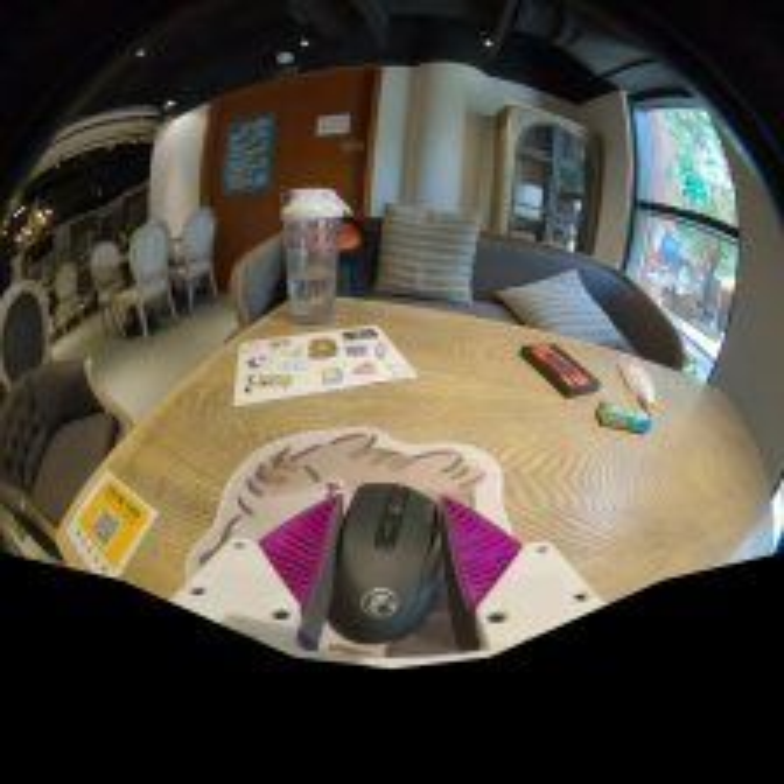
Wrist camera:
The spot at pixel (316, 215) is 18.2 cm above the tabletop.
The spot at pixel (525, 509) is 0.0 cm above the tabletop.
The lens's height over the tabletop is 20.5 cm.
